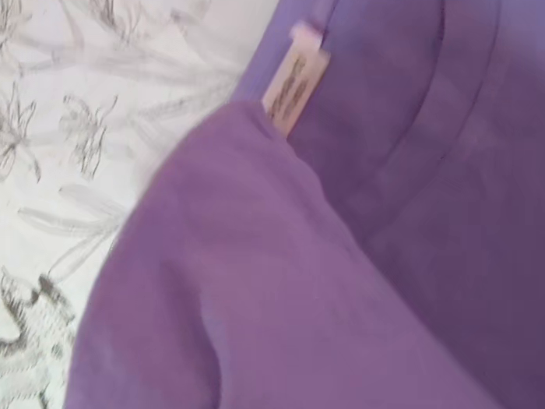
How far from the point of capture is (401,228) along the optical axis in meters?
0.23

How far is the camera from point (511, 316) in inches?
8.93

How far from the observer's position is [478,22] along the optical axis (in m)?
0.22

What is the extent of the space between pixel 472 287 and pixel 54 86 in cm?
20.7

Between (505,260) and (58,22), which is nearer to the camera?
(505,260)

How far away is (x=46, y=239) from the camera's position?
10.23 inches

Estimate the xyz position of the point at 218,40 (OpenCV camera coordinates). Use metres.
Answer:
(-0.027, -0.067, 0.240)

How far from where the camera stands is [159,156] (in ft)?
0.81

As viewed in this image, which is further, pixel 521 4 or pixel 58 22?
pixel 58 22

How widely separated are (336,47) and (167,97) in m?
0.07

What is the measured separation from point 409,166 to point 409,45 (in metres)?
0.04

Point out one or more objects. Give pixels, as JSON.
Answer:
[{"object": "shirt", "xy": [426, 368]}]

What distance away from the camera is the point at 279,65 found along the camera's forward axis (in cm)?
23.7

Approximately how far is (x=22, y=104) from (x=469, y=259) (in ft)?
0.71

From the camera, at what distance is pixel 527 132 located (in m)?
0.22

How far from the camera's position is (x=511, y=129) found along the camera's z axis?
0.22m

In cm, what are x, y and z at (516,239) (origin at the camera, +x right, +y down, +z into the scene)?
(8.7, 1.4, 22.5)
